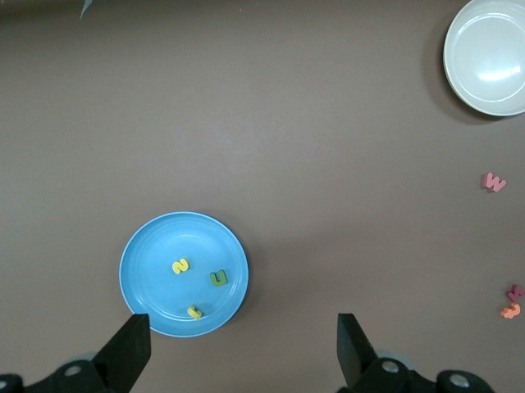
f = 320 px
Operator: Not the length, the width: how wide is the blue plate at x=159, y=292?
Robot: 19.8cm.
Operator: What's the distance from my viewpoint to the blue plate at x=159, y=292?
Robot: 50.8cm.
